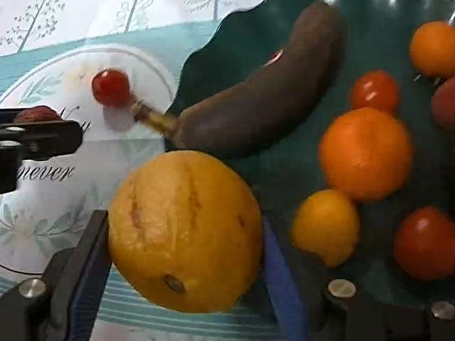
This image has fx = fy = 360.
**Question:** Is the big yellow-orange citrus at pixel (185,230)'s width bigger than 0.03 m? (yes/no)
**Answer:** Yes.

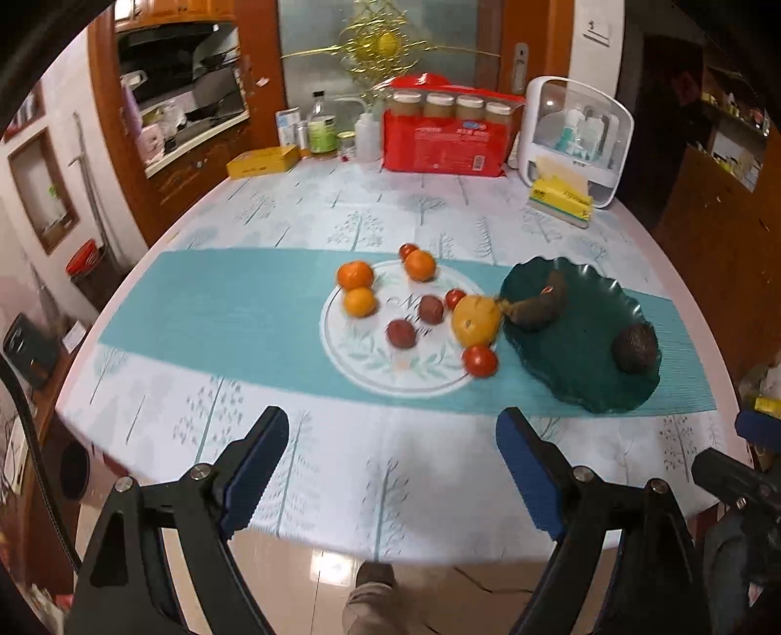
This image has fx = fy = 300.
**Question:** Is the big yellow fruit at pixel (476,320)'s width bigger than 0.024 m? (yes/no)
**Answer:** Yes.

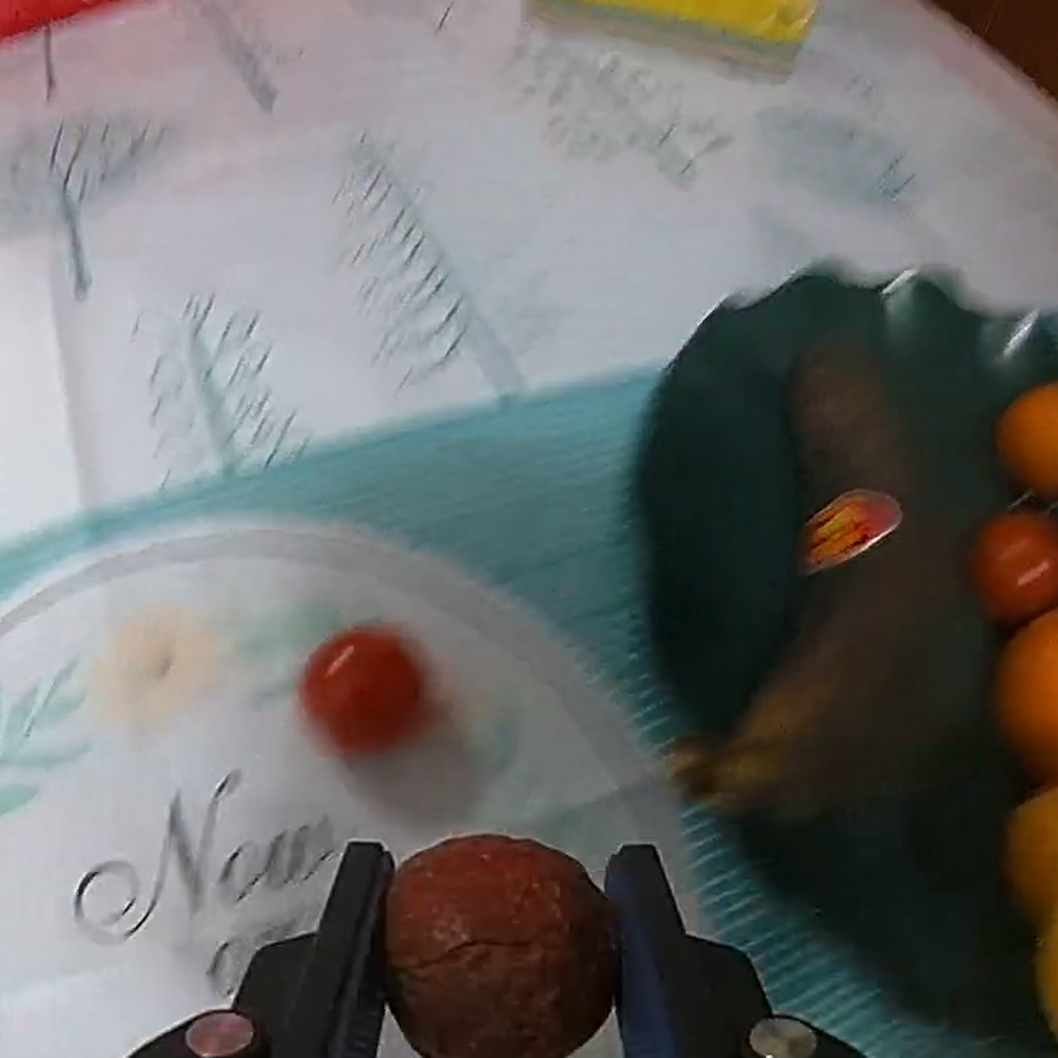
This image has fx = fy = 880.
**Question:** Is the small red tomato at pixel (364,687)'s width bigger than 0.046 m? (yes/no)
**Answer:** No.

